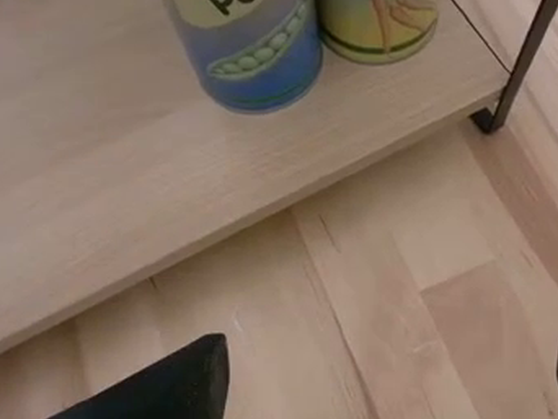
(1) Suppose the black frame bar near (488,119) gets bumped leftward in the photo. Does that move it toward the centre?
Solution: yes
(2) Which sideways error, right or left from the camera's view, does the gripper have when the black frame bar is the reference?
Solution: left
